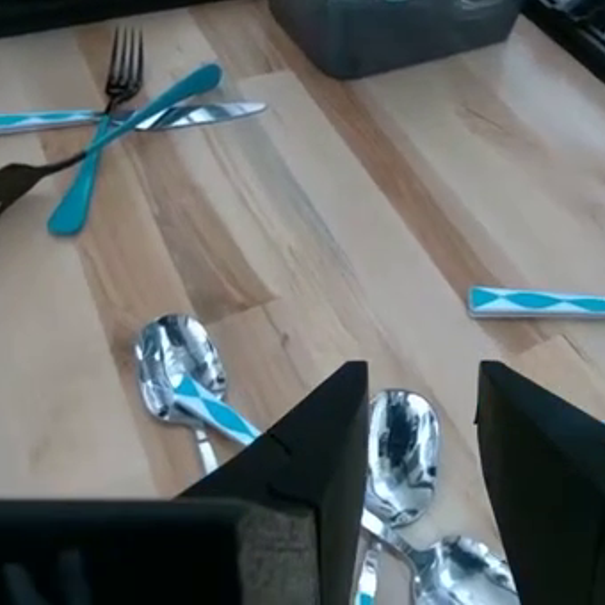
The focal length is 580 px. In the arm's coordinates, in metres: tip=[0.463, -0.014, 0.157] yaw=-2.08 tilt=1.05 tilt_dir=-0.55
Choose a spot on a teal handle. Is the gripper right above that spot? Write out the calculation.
Teal handle: pixel (68, 216)
Spot straight below the gripper: (373, 577)
Gap right in the picture ≈ -0.171 m
Gap up in the picture ≈ 0.176 m
Picture right, in the arm's axes = (cos(yaw), sin(yaw)) = (cos(-2.08), sin(-2.08)) = (-0.487, -0.873)
Picture up, in the arm's axes = (-sin(yaw), cos(yaw)) = (0.873, -0.487)
Move = gap right × picture right + gap up × picture up = -0.171 × (-0.487, -0.873) + 0.176 × (0.873, -0.487) = (0.237, 0.064) m
Goal = tip + move = (0.463, -0.014) + (0.237, 0.064) = (0.700, 0.050) m
Length of the move = √(0.237² + 0.064²) = 0.245 m
Lined up (within 0.02 m)? 0.245 ≥ 0.02, so no
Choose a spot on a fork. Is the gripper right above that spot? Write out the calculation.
Fork: pixel (16, 177)
Spot straight below the gripper: (373, 577)
Gap right in the picture ≈ -0.200 m
Gap up in the picture ≈ 0.191 m
Picture right, in the arm's axes = (cos(yaw), sin(yaw)) = (cos(-2.08), sin(-2.08)) = (-0.487, -0.873)
Picture up, in the arm's axes = (-sin(yaw), cos(yaw)) = (0.873, -0.487)
Move = gap right × picture right + gap up × picture up = -0.200 × (-0.487, -0.873) + 0.191 × (0.873, -0.487) = (0.264, 0.082) m
Goal = tip + move = (0.463, -0.014) + (0.264, 0.082) = (0.727, 0.068) m
Length of the move = √(0.264² + 0.082²) = 0.276 m
Lined up (within 0.02 m)? 0.276 ≥ 0.02, so no
